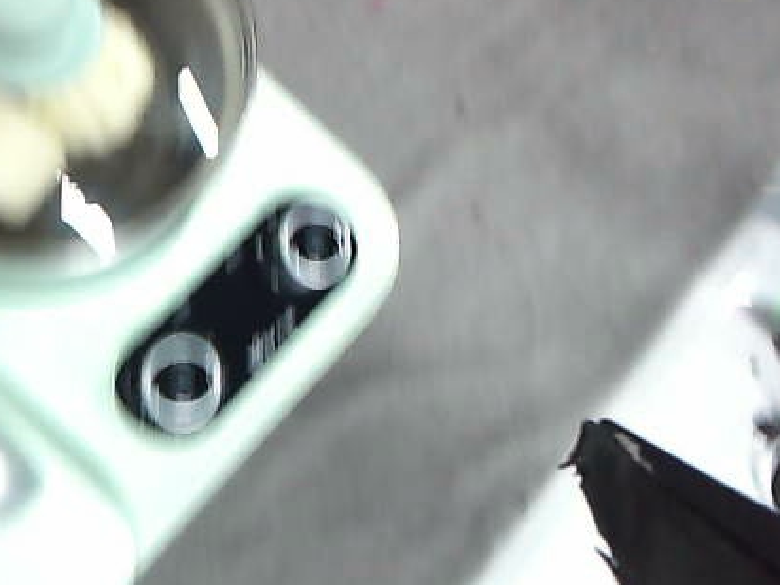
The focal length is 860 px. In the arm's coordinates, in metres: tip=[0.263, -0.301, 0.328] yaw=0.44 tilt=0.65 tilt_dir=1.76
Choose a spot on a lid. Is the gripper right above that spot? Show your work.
Lid: pixel (10, 46)
Spot straight below the gripper: (160, 470)
Gap right in the image ≈ -0.057 m
Gap up in the image ≈ 0.119 m
Image right, in the arm's axes = (cos(yaw), sin(yaw)) = (cos(0.44), sin(0.44)) = (0.905, 0.426)
Image up, in the arm's axes = (-sin(yaw), cos(yaw)) = (-0.426, 0.905)
Move = gap right × image right + gap up × image up = -0.057 × (0.905, 0.426) + 0.119 × (-0.426, 0.905) = (-0.102, 0.083) m
New position = tip + move = (0.263, -0.301) + (-0.102, 0.083) = (0.161, -0.218) m
Length of the move = √((-0.102)² + 0.083²) = 0.132 m
Lined up (within 0.02 m)? 0.132 ≥ 0.02, so no
